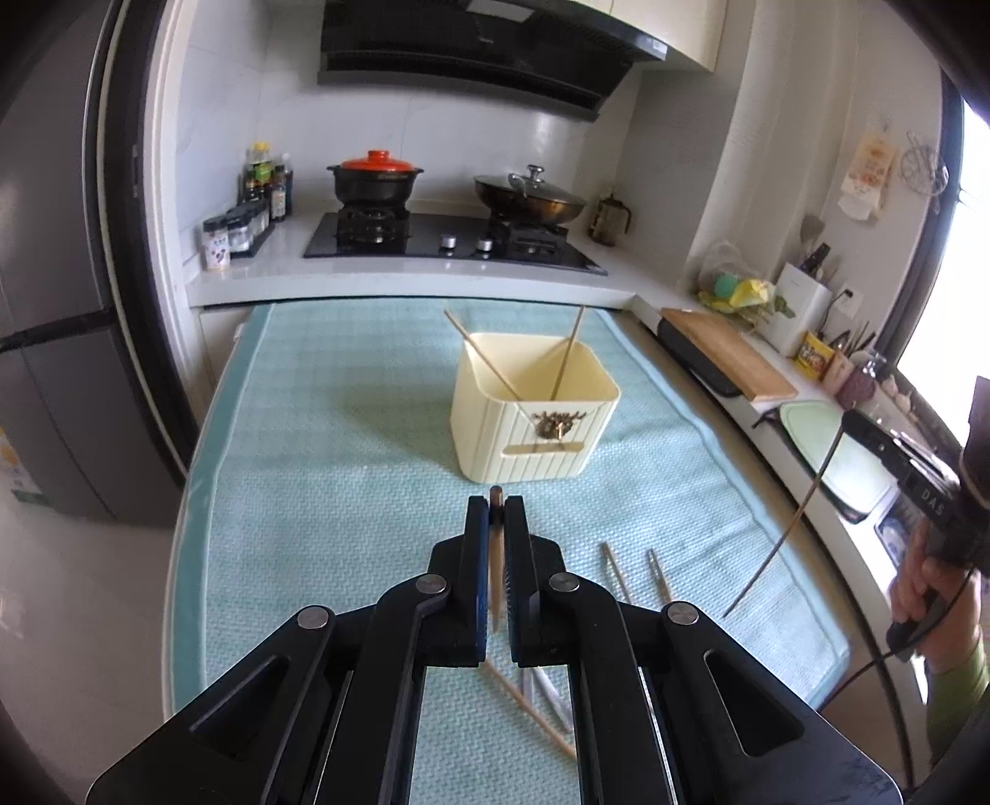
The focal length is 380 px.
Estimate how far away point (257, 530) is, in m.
0.327
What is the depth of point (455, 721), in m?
0.236
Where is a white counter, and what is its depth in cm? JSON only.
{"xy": [396, 273], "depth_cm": 69.6}
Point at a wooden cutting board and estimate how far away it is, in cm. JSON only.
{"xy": [731, 360], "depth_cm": 66.0}
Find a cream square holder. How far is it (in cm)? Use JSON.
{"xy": [534, 409], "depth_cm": 36.8}
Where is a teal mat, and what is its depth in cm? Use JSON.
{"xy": [322, 471], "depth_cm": 39.8}
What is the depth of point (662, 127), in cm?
91.0
